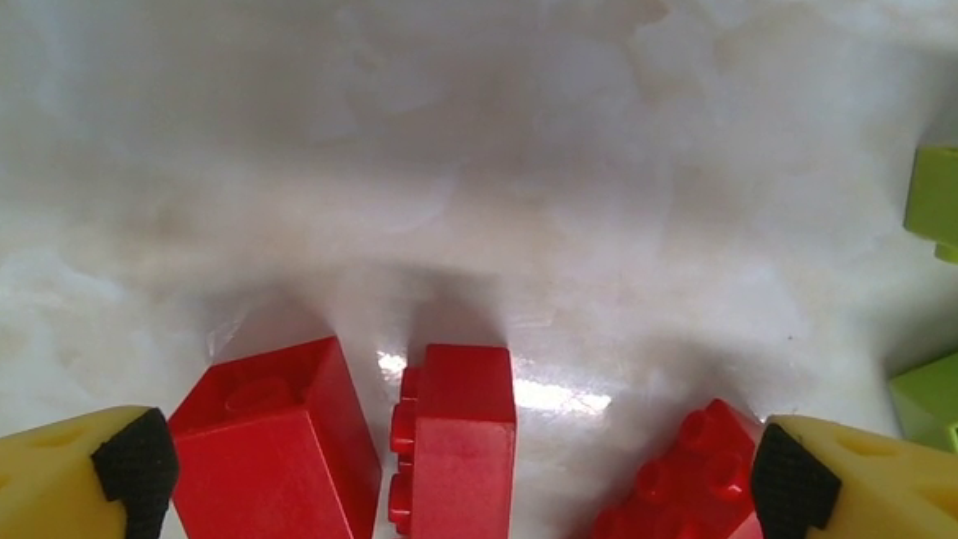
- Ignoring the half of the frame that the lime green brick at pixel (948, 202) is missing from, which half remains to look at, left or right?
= right
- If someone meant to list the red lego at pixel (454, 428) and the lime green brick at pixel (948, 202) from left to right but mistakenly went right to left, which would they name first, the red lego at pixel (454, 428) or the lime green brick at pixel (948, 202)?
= the lime green brick
